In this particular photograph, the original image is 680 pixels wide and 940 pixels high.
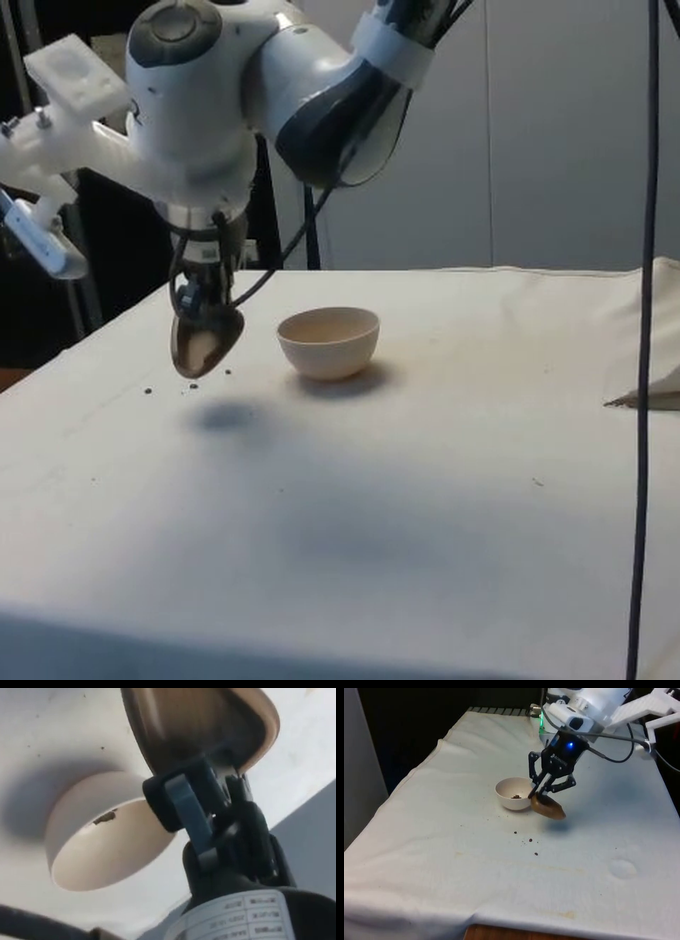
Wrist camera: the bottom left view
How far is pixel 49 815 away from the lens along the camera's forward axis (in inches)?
14.04

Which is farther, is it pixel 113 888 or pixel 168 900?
pixel 168 900

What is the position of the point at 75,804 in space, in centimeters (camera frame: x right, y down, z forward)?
(-6.8, -0.7, 30.9)

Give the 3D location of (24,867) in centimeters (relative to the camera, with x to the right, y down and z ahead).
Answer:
(-13.4, 5.0, 39.2)

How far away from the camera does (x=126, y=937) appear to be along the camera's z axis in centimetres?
69.1

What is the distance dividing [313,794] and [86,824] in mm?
471

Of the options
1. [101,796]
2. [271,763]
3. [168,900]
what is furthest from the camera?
[168,900]

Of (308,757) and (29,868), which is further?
(308,757)

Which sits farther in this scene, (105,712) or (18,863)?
(18,863)

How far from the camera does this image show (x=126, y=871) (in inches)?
15.37

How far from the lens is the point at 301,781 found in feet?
1.978

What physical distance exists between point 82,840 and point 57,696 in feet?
0.471

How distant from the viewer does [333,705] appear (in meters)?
0.485

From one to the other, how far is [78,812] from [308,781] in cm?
41.8

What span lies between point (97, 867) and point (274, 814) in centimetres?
34.9

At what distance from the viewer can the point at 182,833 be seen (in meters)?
0.519

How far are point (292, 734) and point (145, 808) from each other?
0.683ft

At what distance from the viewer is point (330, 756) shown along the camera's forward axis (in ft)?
1.930

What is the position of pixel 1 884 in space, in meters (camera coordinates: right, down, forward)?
(-0.155, 0.066, 0.393)

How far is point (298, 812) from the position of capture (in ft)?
3.849

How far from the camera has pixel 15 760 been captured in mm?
295

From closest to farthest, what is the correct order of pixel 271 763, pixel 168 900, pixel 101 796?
pixel 101 796 → pixel 271 763 → pixel 168 900

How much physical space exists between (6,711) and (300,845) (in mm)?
996
